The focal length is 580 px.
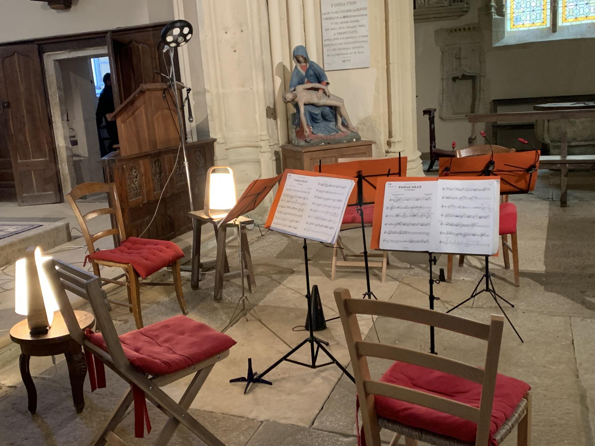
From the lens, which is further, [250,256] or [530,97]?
[530,97]

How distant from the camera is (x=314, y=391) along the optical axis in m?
2.80

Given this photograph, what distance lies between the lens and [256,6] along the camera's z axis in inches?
234

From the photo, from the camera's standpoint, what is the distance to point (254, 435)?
248cm

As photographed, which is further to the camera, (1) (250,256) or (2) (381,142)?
(2) (381,142)

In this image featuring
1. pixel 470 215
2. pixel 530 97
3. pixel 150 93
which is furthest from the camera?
pixel 530 97

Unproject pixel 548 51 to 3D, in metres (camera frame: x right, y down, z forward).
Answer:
(4.29, -2.94, 9.99)

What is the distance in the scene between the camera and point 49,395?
9.61ft

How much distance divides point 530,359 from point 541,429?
2.01 ft

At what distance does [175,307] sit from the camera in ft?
13.2

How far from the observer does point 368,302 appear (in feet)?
5.27

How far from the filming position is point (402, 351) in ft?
5.27

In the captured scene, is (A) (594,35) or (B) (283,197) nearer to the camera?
(B) (283,197)

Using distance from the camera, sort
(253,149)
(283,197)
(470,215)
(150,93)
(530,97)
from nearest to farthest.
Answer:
(470,215) → (283,197) → (150,93) → (253,149) → (530,97)

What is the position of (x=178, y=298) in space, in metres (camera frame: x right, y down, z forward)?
(-0.78, 0.50, 3.81)

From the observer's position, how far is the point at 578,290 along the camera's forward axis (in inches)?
151

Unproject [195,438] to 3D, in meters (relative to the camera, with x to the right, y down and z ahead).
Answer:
(-0.44, 0.92, 2.50)

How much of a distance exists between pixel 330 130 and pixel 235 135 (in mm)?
1122

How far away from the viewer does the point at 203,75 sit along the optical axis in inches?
240

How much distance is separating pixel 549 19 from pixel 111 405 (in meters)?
10.3

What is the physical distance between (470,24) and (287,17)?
5.31 m

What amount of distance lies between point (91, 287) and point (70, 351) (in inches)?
31.7

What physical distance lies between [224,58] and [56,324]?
4.01 m
